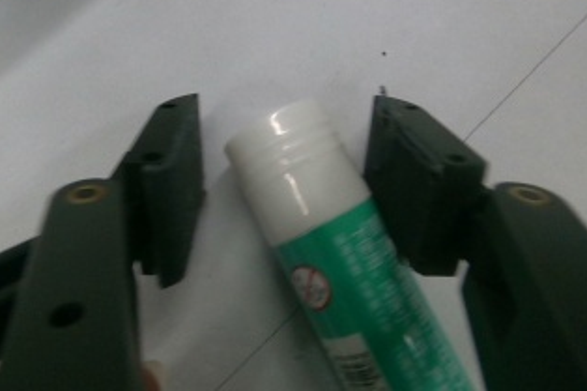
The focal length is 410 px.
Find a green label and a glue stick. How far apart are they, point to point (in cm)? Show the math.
Green label: pixel (367, 309), depth ≈ 7.9 cm
Glue stick: pixel (386, 345), depth ≈ 7.8 cm
Gap across the image ≈ 0.7 cm
Depth gap = 7.9 - 7.8 = 0.1 cm
Total distance = √(gap across the image² + depth gap²) = √(0.7² + 0.1²) = 0.7 cm
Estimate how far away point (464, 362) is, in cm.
10.2
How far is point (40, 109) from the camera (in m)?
0.107
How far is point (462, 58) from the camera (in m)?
0.117
